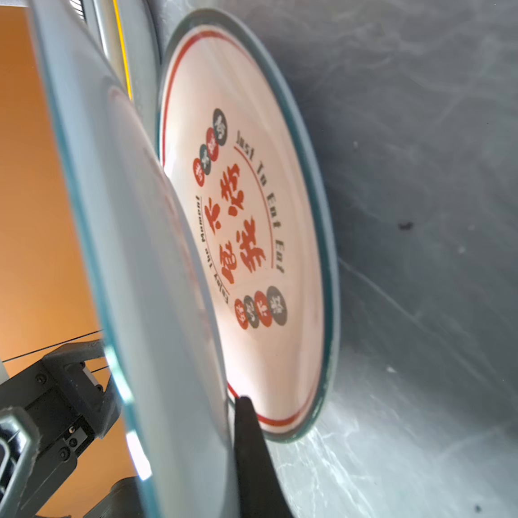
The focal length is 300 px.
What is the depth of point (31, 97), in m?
0.571
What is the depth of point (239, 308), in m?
0.177
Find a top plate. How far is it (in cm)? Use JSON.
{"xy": [235, 147], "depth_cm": 14.4}
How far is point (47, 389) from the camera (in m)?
0.209
